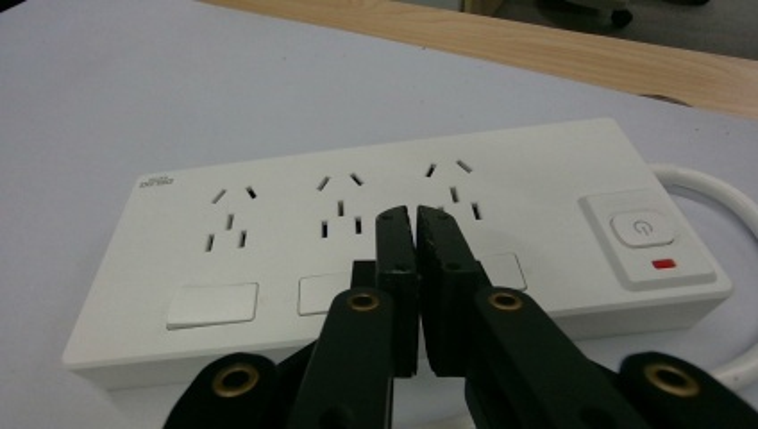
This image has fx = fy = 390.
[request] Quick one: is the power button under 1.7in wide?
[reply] yes
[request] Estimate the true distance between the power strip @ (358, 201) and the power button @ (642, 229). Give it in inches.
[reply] 3.9in
